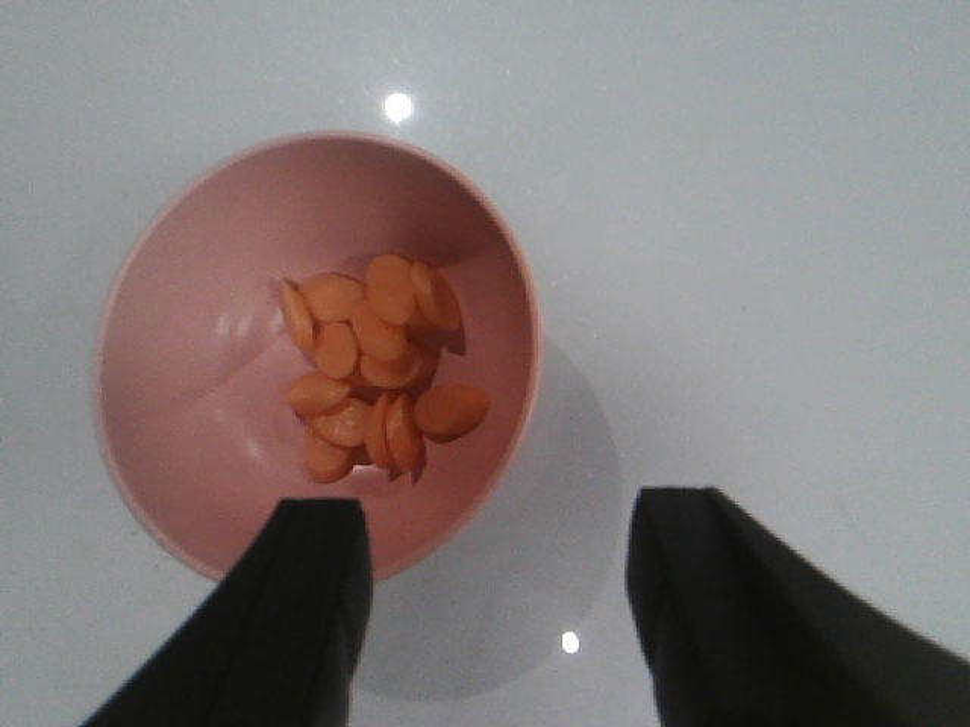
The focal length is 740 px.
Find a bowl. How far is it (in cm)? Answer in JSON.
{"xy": [197, 362], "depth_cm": 25.9}
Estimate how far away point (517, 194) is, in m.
0.28
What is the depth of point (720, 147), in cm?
27.5
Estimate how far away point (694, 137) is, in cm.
27.8
